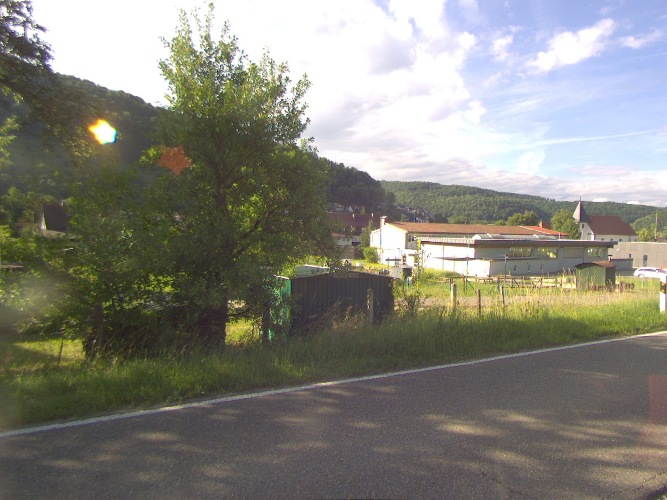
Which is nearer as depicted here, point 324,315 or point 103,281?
point 103,281

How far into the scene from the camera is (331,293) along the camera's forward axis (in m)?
8.88

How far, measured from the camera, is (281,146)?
6021mm

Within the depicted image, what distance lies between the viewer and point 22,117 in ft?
23.4

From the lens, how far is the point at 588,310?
8.28m

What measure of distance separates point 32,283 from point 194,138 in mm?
2934

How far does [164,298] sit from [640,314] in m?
9.79

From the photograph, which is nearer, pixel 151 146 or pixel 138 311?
pixel 151 146

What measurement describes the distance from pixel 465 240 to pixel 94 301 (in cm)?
5624

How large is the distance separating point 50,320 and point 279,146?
4.15 metres

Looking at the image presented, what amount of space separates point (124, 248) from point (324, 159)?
338 centimetres

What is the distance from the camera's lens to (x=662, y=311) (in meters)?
8.91

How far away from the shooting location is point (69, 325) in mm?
6538

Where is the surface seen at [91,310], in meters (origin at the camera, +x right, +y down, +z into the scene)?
(-3.51, 0.85, 6.25)

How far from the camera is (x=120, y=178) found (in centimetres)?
624

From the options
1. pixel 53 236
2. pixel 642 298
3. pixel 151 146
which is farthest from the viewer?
pixel 642 298

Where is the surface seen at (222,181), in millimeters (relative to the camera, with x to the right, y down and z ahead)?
(-1972, -1169, 7532)

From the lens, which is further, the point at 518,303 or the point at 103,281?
the point at 518,303

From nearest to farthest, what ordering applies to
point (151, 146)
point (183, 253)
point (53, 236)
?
point (183, 253) → point (151, 146) → point (53, 236)

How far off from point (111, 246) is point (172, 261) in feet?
2.70

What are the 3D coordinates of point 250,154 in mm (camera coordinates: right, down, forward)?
(-1250, -1395, 6342)

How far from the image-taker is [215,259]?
20.3 feet

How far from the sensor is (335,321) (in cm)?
796
